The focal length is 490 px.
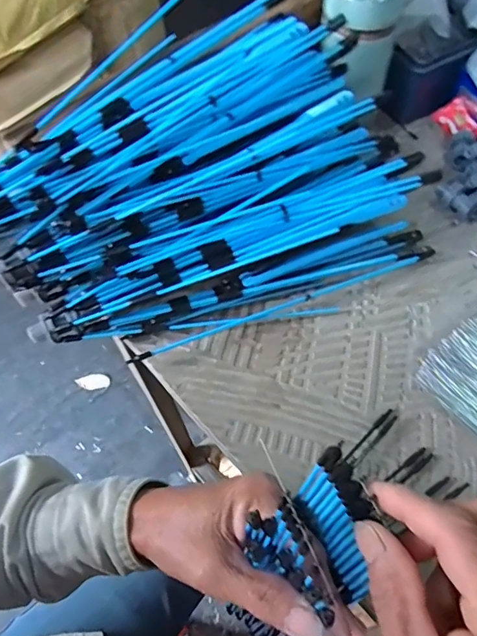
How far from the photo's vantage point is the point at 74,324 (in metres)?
0.37

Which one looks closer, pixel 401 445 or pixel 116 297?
pixel 401 445

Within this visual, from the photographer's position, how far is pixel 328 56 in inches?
15.42

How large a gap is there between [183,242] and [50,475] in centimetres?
18.2

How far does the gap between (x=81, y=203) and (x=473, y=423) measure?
0.32m

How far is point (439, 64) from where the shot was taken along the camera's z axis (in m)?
0.47

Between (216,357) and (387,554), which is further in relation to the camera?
(216,357)

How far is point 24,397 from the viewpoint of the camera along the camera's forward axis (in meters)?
1.18

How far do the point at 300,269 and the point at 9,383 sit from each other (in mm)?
1007

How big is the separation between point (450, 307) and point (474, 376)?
6.3 cm

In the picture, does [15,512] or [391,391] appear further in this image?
[391,391]

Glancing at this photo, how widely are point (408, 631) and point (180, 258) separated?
282mm

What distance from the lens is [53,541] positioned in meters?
0.27

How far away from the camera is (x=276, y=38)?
15.42 inches

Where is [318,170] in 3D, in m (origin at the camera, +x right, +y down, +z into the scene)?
(0.066, -0.115, 0.411)

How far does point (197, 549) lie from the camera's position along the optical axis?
234 millimetres

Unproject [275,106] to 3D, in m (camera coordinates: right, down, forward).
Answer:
(0.029, -0.156, 0.394)

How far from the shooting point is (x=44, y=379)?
1.19m

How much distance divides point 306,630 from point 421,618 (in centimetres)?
6.6

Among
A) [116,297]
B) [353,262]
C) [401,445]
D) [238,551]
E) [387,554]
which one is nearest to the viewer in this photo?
[387,554]

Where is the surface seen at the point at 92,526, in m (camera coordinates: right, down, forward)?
(-0.079, 0.114, 0.262)

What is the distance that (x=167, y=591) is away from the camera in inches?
18.52

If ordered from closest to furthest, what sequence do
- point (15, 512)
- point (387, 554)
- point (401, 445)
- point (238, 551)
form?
point (387, 554) → point (238, 551) → point (15, 512) → point (401, 445)
